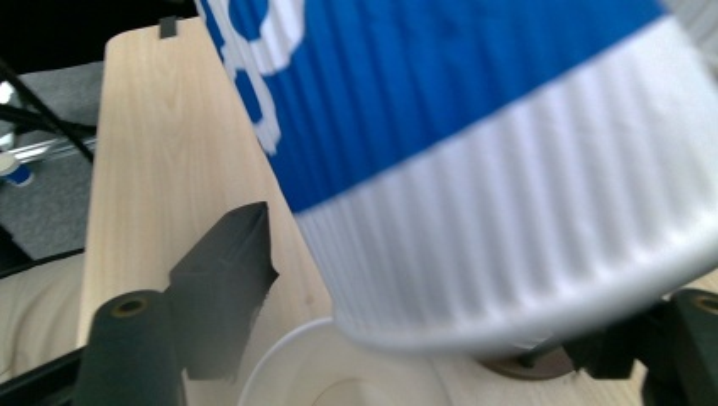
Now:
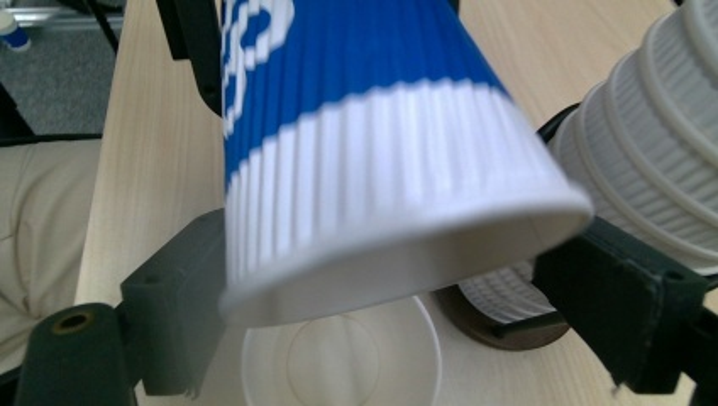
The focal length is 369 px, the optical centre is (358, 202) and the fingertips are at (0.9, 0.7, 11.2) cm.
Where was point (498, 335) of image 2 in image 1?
[527, 365]
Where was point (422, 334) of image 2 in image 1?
[437, 392]
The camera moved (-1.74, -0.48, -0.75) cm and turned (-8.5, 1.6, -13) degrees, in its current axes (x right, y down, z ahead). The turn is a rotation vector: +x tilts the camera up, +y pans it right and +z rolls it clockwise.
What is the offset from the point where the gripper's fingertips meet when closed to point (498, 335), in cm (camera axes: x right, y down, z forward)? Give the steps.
In image 1: (527, 365)
Lens distortion: small
Without the rotation = (527, 365) rotated by (8.5, -1.6, 13) degrees = (473, 332)
Disparity in x = 473 - 498 = -25 px
Pixels from centre = 473 - 358 = 115 px
Depth = (focal length * move right - pixels from centre * move ahead) / disparity = (369 * (-1.74) - 115 * (-0.75)) / (-25) = (-642.06 - (-86.25)) / (-25) = -555.81 / (-25) = 22.2 cm
Right of the camera = (x - centre x) * depth / focal length = (498 - 358) * 22.2 / 369 = 8.4 cm
Down from the camera = (y - centre y) * depth / focal length = (335 - 202) * 22.2 / 369 = 8.0 cm
From the fingertips = (right, down, depth) - fingertips = (8.4, 8.0, 22.2) - (0.9, 0.7, 11.2) = (7.5, 7.3, 11.0) cm
Between the fingers? no
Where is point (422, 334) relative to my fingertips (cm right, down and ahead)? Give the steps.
In image 1: (437, 392)
Lens distortion: small
Without the rotation = (437, 392) rotated by (8.5, -1.6, 13) degrees = (386, 338)
Disparity in x = 386 - 422 = -36 px
Pixels from centre = 386 - 358 = 28 px
Depth = (focal length * move right - pixels from centre * move ahead) / disparity = (369 * (-1.74) - 28 * (-0.75)) / (-36) = (-642.06 - (-21)) / (-36) = -621.06 / (-36) = 17.3 cm
Right of the camera = (x - centre x) * depth / focal length = (422 - 358) * 17.3 / 369 = 3.0 cm
Down from the camera = (y - centre y) * depth / focal length = (334 - 202) * 17.3 / 369 = 6.2 cm
From the fingertips = (right, down, depth) - fingertips = (3.0, 6.2, 17.3) - (0.9, 0.7, 11.2) = (2.1, 5.5, 6.1) cm
Between the fingers? no
